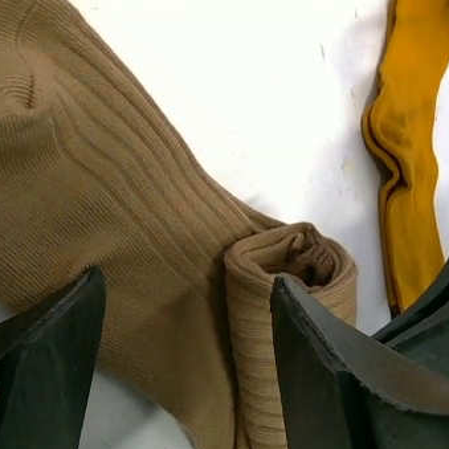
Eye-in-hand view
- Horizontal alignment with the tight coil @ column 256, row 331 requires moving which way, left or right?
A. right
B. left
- A.
